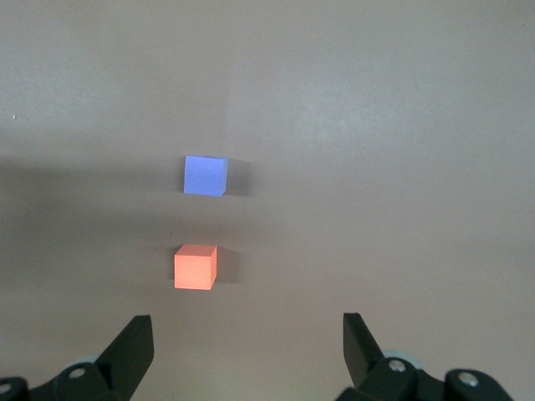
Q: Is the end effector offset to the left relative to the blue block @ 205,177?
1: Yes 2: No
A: 2
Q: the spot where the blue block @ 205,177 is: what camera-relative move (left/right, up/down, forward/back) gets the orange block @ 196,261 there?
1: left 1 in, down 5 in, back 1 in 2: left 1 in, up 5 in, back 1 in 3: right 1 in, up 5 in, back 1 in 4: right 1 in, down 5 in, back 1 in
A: 3
